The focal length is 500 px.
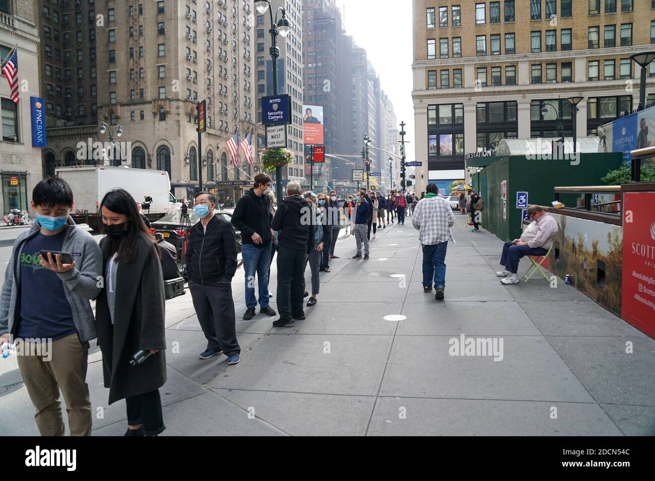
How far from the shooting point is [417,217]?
29.8 feet

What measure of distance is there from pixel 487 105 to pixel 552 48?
29.0 ft

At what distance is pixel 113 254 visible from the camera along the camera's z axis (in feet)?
11.3

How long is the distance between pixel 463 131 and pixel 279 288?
53.2 meters

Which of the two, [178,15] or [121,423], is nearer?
[121,423]

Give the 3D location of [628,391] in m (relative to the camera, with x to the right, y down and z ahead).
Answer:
(2.62, 1.32, 4.39)

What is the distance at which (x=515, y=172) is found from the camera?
15586 millimetres

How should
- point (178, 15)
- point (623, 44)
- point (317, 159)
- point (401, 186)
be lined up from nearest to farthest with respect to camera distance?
point (317, 159), point (401, 186), point (623, 44), point (178, 15)

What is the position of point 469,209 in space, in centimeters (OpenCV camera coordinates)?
(645, -143, 2284)

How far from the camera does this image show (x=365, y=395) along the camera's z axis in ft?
15.0

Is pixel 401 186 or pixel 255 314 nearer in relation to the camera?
pixel 255 314

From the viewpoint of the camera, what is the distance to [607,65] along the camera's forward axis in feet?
176

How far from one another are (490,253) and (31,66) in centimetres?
4777

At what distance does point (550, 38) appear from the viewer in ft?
179

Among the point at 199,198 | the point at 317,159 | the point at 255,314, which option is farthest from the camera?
the point at 317,159

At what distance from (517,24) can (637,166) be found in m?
55.5

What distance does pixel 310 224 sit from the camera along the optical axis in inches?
307

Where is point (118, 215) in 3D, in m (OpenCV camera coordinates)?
(-1.38, -0.16, 3.33)

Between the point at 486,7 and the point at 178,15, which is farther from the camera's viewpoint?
the point at 178,15

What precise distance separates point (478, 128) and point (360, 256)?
46.4m

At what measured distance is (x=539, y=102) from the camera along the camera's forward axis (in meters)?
55.2

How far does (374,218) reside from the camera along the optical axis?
25.1 m

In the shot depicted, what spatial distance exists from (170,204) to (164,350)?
34.1m
